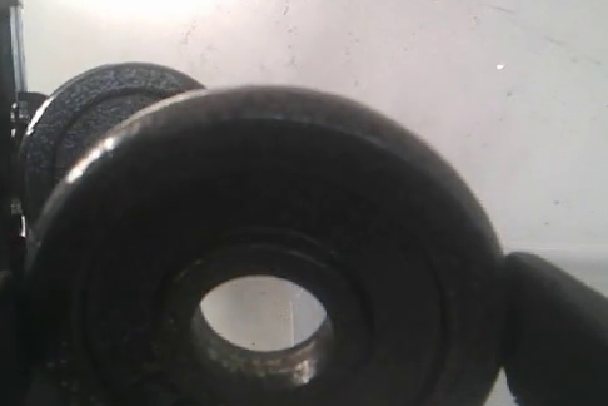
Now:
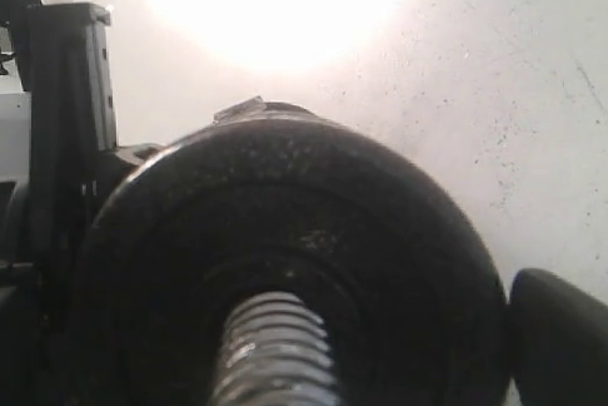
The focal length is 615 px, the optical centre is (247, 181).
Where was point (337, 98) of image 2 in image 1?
[166, 22]
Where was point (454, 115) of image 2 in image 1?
[250, 15]
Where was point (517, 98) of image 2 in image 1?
out of view
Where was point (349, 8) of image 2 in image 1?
out of view
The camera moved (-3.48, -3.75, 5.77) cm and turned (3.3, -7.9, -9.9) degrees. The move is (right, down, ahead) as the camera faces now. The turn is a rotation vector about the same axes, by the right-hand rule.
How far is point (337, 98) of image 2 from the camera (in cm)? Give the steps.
In image 1: (166, 22)
Lens distortion: small
With the camera's turn undone = (166, 22) rotated by (-3.3, 7.9, 9.9) degrees = (276, 56)
Shift in x = 276 - 337 = -61 px
Pixels from centre = 276 - 247 = 29 px
Depth = (focal length * move right - pixels from centre * move ahead) / shift = (615 * (-3.48) - 29 * 5.77) / (-61) = (-2140.2 - 167.33) / (-61) = -2307.53 / (-61) = 37.8 cm
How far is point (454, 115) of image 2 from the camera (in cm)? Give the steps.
In image 1: (250, 15)
Lens distortion: small
With the camera's turn undone = (250, 15) rotated by (-3.3, 7.9, 9.9) degrees = (360, 61)
Shift in x = 360 - 454 = -94 px
Pixels from centre = 360 - 247 = 113 px
Depth = (focal length * move right - pixels from centre * move ahead) / shift = (615 * (-3.48) - 113 * 5.77) / (-94) = (-2140.2 - 652.01) / (-94) = -2792.21 / (-94) = 29.7 cm
